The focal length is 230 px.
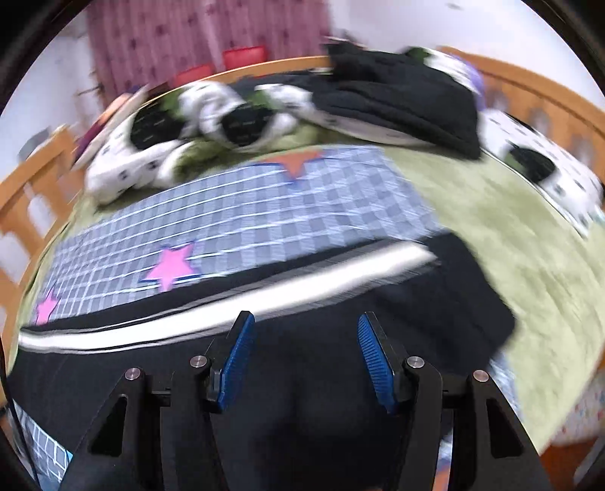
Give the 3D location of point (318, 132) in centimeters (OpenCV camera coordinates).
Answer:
(3.3, -34.6, 57.7)

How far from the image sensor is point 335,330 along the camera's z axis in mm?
211

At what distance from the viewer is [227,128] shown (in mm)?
466

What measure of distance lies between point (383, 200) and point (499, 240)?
21.5 cm

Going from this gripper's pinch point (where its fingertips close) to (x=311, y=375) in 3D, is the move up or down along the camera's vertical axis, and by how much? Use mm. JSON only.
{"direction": "down", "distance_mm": 69}

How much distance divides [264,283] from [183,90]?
565 millimetres

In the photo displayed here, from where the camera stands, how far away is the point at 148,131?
0.425 meters

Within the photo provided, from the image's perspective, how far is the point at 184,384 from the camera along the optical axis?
0.197 feet

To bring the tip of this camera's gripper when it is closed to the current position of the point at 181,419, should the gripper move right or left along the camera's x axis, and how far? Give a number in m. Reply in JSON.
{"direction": "left", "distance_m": 0.036}

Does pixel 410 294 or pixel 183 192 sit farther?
pixel 183 192

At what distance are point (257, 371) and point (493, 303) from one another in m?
0.234

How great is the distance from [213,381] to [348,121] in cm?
61.6

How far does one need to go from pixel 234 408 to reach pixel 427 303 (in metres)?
0.206

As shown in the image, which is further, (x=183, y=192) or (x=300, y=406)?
(x=183, y=192)

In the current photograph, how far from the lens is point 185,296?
265mm

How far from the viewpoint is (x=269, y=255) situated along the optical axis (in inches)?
12.59

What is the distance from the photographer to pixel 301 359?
7.85 inches

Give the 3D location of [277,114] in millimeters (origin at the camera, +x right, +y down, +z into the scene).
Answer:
(-80, -384, 540)

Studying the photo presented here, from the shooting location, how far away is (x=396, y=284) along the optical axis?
0.217 m

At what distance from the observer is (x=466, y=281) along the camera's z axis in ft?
0.610

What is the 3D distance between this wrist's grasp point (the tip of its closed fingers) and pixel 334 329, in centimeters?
9.2

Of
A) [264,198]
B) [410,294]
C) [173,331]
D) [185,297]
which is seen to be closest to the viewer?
[410,294]

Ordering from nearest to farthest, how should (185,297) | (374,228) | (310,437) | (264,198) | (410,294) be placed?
(310,437) < (410,294) < (185,297) < (374,228) < (264,198)

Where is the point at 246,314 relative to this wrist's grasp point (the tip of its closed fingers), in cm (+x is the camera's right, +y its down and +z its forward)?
(-3.1, -0.8, -2.0)

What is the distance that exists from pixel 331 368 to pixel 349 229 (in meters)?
0.209

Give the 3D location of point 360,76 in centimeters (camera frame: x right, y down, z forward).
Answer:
(15.9, -54.1, 52.9)
